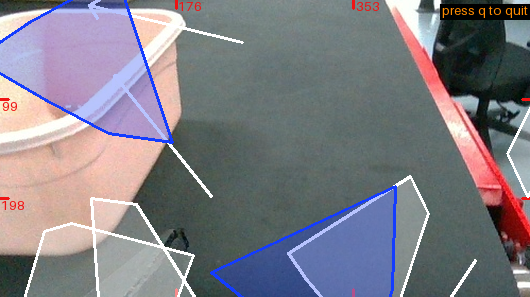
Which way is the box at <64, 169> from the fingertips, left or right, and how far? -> left: 0.201 meters
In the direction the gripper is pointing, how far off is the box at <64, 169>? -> 0.190 meters
